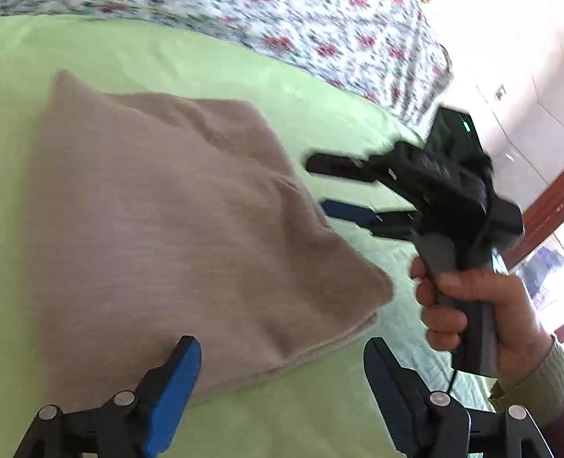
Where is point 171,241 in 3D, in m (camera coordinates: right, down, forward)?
(-0.065, 0.006, 0.161)

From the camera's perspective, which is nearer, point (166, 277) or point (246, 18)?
point (166, 277)

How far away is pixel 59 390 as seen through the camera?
8.9 cm

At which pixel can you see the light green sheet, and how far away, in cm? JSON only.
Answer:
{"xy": [288, 456], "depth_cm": 13.4}

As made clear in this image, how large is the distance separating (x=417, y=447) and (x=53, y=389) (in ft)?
0.49

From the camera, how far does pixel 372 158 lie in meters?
0.19

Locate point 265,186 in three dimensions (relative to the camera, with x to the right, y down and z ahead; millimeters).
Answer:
(-13, -33, 223)

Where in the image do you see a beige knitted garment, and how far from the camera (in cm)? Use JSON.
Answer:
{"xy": [157, 231], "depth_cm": 15.8}

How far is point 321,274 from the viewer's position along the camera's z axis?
205 mm

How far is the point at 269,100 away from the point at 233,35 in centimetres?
13.4

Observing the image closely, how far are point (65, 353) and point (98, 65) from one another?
14.19 inches

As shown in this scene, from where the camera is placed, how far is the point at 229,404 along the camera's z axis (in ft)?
0.47

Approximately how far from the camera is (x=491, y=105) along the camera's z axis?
113.0 centimetres

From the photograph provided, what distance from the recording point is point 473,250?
189 mm

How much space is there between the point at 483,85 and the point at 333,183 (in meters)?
1.27

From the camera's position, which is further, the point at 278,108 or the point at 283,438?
the point at 278,108

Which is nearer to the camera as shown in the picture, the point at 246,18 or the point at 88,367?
the point at 88,367

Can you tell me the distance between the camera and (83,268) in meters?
0.12

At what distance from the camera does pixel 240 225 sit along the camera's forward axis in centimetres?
19.6
